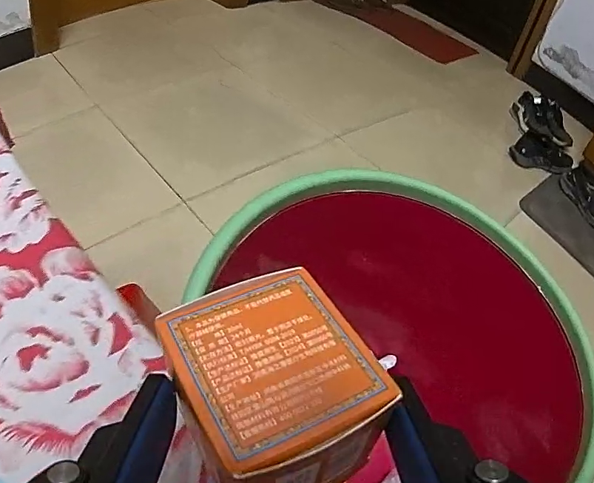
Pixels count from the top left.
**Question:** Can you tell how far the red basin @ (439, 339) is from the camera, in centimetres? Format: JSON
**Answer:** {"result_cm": 36.9}

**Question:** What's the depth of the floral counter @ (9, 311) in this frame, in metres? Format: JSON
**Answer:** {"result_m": 0.166}

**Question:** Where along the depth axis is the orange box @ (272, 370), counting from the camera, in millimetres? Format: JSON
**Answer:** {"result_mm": 101}

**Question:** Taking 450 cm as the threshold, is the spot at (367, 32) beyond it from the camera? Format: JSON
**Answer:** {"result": false}

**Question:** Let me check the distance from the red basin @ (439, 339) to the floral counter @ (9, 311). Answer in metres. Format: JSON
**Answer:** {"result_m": 0.323}

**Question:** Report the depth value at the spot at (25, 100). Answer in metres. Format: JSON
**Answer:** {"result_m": 1.190}

